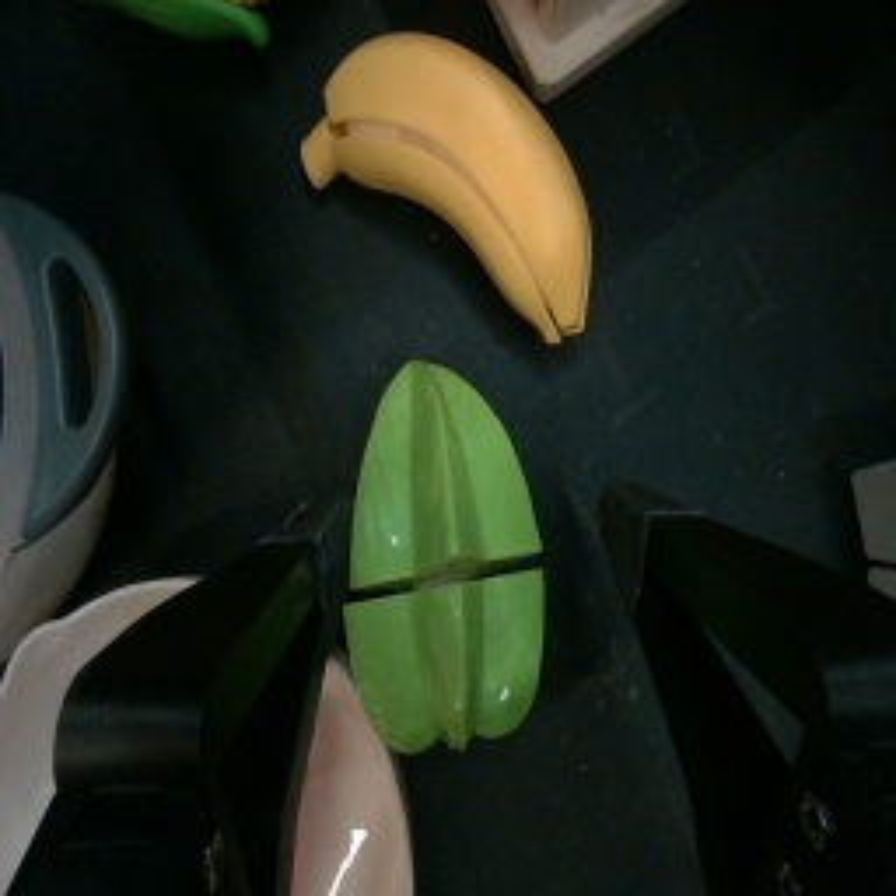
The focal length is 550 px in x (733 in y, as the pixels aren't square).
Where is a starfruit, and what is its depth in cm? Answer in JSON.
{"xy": [446, 607], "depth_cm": 12.7}
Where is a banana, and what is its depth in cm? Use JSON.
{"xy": [425, 120], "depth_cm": 15.1}
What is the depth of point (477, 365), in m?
0.174
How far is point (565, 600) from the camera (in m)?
0.170
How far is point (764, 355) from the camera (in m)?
0.174
